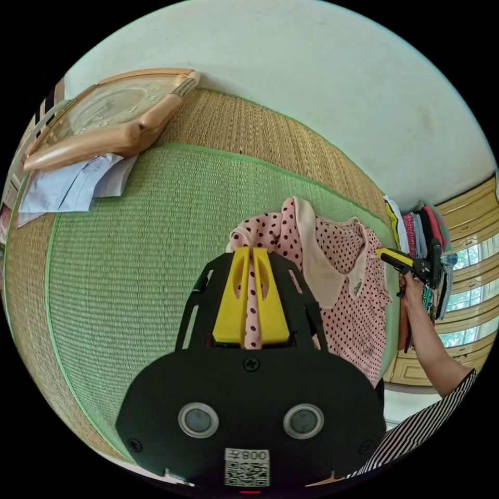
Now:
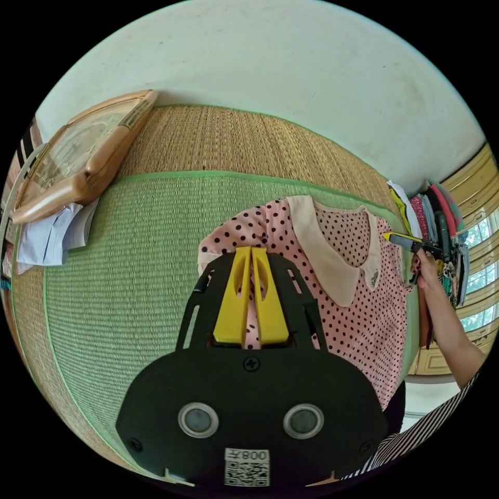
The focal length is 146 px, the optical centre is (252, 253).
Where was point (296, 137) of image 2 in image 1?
[312, 142]
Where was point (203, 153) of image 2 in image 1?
[240, 140]
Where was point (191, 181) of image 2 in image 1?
[231, 160]
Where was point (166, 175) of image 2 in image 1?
[209, 150]
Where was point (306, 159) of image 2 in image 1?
[320, 163]
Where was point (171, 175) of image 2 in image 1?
[213, 151]
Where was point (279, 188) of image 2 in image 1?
[299, 183]
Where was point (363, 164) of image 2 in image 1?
[364, 176]
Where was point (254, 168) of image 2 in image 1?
[280, 162]
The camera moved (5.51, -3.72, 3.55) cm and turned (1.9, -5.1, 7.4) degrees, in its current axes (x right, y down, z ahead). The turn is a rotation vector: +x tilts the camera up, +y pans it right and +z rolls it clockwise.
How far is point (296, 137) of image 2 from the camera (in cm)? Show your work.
In image 1: (312, 142)
Lens distortion: too large to triangulate
Depth: about 31.6 cm
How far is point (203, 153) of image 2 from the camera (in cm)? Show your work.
In image 1: (240, 140)
Lens distortion: too large to triangulate
Depth: about 21.2 cm
